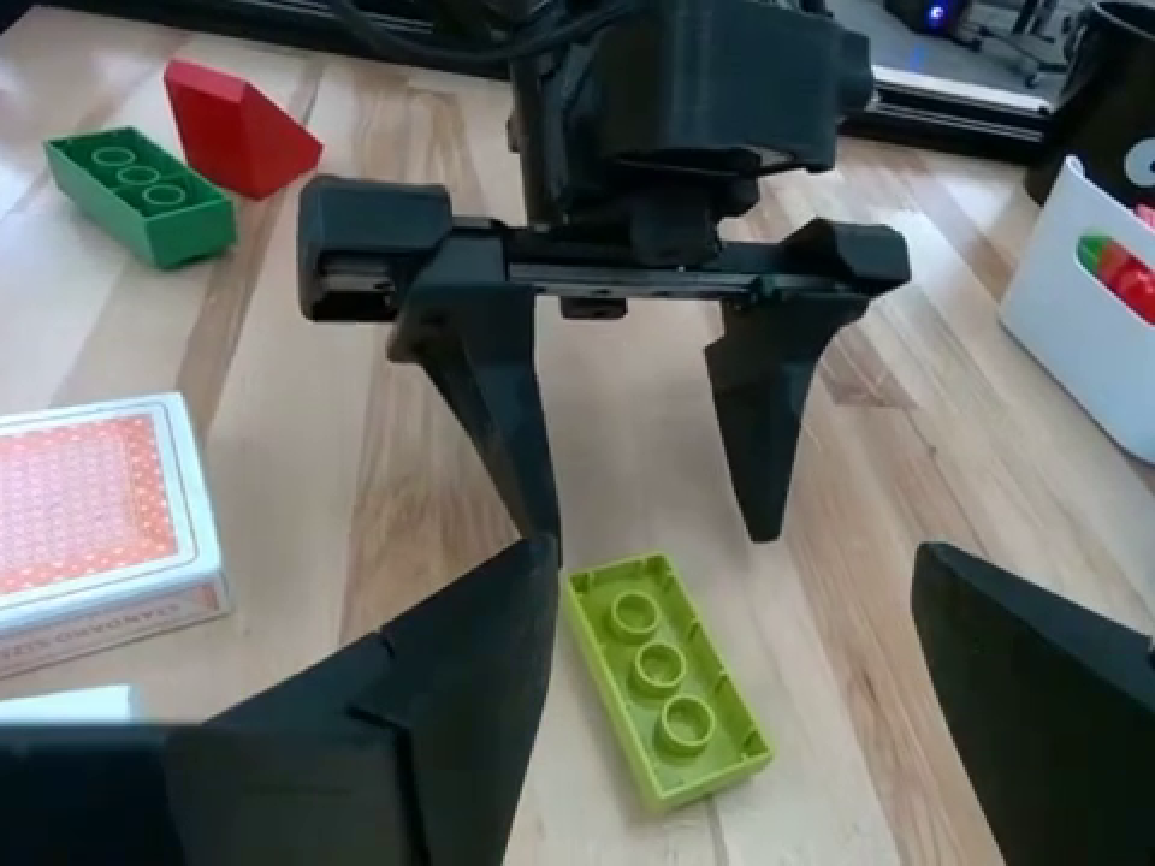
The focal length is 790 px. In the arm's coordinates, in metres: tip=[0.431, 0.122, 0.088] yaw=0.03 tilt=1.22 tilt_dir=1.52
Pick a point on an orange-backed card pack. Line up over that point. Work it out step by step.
Orange-backed card pack: pixel (56, 549)
Where the gripper would land: (619, 856)
Error right in the picture ≈ -0.137 m
Error up in the picture ≈ 0.047 m
Picture right, in the arm's axes = (cos(yaw), sin(yaw)) = (cos(0.03), sin(0.03)) = (1.000, 0.030)
Picture up, in the arm's axes = (-sin(yaw), cos(yaw)) = (-0.030, 1.000)
Move = error right · picture right + error up · picture up = -0.137 · (1.000, 0.030) + 0.047 · (-0.030, 1.000) = (-0.138, 0.043) m
Goal = tip + move = (0.431, 0.122) + (-0.138, 0.043) = (0.293, 0.165) m
Length of the move = √((-0.138)² + 0.043²) = 0.145 m
Lined up to begin with (within 0.02 m)? 0.145 ≥ 0.02, so no
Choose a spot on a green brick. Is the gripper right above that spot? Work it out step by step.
Green brick: pixel (169, 215)
Where the gripper would land: (619, 856)
Error right in the picture ≈ -0.173 m
Error up in the picture ≈ 0.184 m
Picture right, in the arm's axes = (cos(yaw), sin(yaw)) = (cos(0.03), sin(0.03)) = (1.000, 0.030)
Picture up, in the arm's axes = (-sin(yaw), cos(yaw)) = (-0.030, 1.000)
Move = error right · picture right + error up · picture up = -0.173 · (1.000, 0.030) + 0.184 · (-0.030, 1.000) = (-0.179, 0.179) m
Goal = tip + move = (0.431, 0.122) + (-0.179, 0.179) = (0.252, 0.301) m
Length of the move = √((-0.179)² + 0.179²) = 0.253 m
Lined up (within 0.02 m)? 0.253 ≥ 0.02, so no
